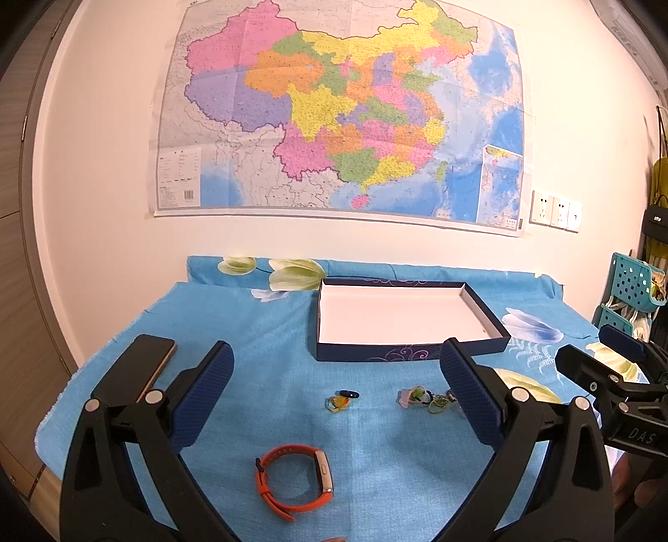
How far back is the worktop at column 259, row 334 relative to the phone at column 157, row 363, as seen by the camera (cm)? 10.8 centimeters
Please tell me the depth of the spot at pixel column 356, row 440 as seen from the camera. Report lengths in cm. 20.9 centimeters
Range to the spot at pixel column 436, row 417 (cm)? 23.3 centimeters
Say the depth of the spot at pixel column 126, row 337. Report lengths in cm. 28.8 centimeters
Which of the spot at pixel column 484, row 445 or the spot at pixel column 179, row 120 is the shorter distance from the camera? the spot at pixel column 484, row 445
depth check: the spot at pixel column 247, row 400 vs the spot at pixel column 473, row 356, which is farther the spot at pixel column 473, row 356
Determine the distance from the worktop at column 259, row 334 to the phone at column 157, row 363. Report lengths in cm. 16.1 centimeters
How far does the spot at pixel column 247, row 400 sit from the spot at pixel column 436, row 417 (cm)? 20.9 centimeters
